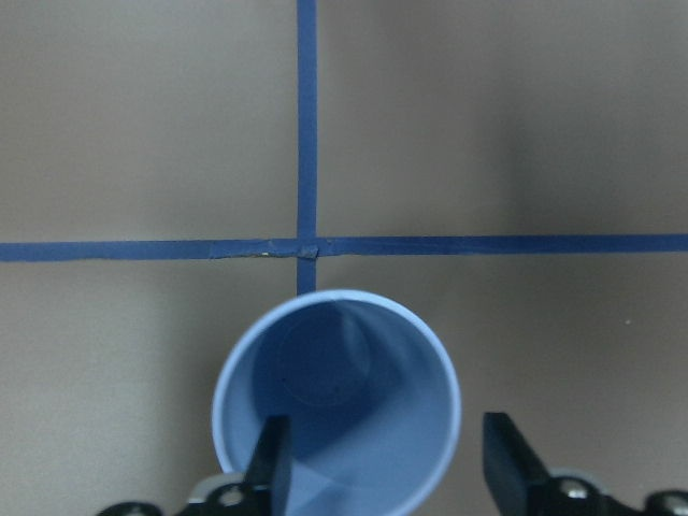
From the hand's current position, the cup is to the left.
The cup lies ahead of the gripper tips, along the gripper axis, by thirteen centimetres.
